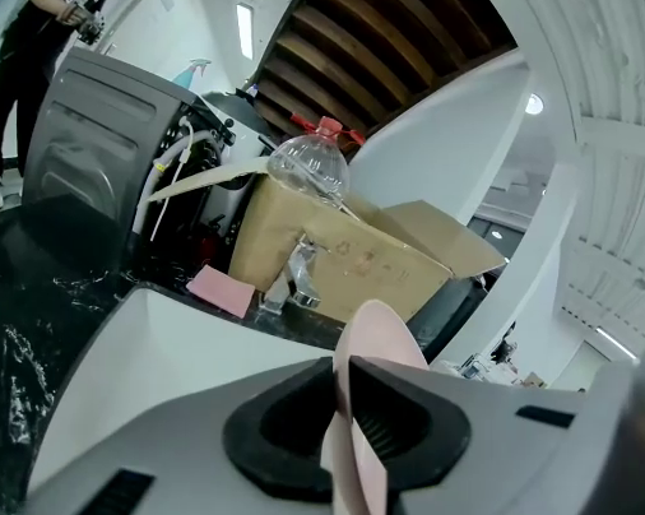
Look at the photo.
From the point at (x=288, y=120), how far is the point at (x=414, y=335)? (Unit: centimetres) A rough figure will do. 227 centimetres.
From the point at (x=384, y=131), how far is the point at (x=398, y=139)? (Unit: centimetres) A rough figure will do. 45 centimetres.
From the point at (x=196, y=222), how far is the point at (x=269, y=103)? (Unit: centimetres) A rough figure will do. 157 centimetres.
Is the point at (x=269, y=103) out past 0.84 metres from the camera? Yes.
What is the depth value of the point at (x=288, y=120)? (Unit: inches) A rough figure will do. 71 inches.
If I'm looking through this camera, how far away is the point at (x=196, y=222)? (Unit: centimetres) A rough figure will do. 95 centimetres.
